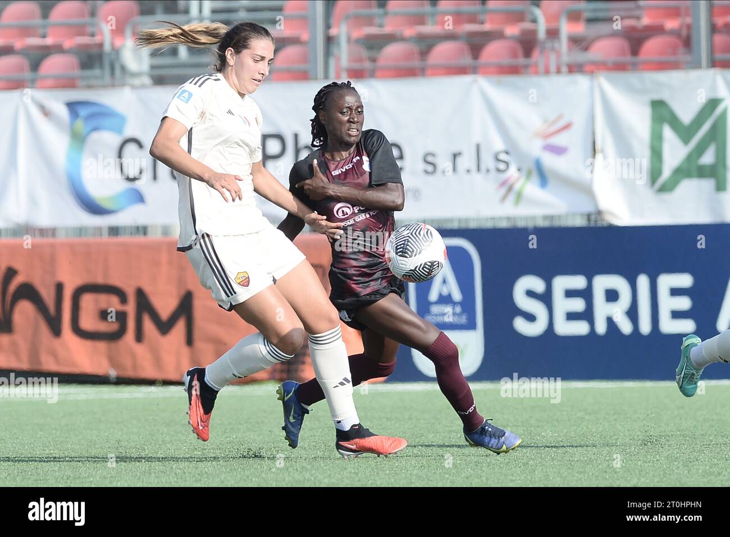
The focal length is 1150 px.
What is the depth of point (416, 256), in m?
5.570
